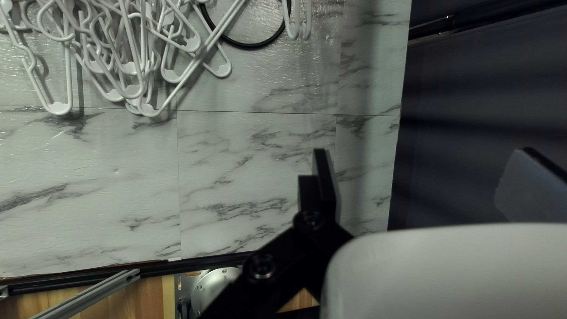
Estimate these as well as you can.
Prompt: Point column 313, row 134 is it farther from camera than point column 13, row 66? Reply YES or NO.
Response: YES

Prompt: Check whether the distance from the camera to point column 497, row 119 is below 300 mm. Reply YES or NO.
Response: NO

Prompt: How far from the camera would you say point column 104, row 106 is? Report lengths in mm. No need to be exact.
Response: 502

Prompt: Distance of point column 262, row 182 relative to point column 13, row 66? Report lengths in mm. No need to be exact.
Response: 426

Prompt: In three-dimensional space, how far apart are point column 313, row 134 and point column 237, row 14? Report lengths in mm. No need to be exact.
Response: 262

